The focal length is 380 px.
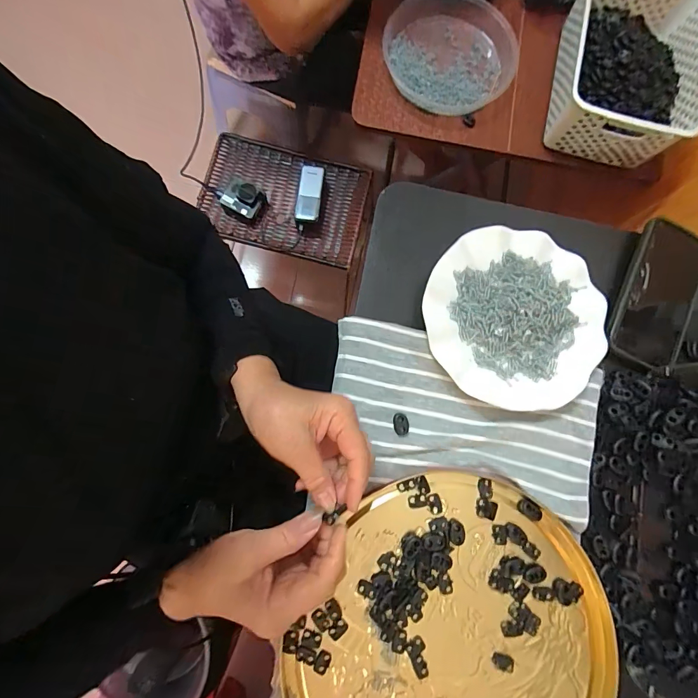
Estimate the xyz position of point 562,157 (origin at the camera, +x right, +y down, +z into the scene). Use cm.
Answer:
(38.8, -34.8, 69.2)

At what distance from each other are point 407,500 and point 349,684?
0.544 feet

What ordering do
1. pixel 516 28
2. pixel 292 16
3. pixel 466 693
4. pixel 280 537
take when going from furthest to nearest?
pixel 516 28 → pixel 292 16 → pixel 466 693 → pixel 280 537

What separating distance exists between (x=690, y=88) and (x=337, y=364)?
29.82 inches

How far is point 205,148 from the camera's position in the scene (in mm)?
1231

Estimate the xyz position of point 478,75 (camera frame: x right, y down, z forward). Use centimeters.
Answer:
(24.1, -50.7, 70.5)

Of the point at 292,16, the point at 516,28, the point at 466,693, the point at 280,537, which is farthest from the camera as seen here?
the point at 516,28

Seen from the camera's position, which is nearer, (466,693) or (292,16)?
(466,693)

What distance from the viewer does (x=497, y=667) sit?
1.133 ft

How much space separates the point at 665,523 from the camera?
374 mm

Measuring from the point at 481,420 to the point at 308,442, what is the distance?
0.195 meters

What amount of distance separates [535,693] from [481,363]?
0.992 feet

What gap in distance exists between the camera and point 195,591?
274 millimetres

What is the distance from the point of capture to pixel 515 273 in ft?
1.325

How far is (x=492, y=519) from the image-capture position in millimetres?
369

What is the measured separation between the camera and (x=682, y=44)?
0.676 m

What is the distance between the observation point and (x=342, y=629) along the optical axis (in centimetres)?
34.6

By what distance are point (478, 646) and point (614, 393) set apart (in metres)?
0.277

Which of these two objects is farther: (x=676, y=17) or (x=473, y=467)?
(x=676, y=17)

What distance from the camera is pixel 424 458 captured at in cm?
37.5

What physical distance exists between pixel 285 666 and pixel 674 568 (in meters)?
0.379

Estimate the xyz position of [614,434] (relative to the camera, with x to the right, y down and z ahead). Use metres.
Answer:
(0.269, 0.087, 0.386)

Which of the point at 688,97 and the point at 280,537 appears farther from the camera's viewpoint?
the point at 688,97
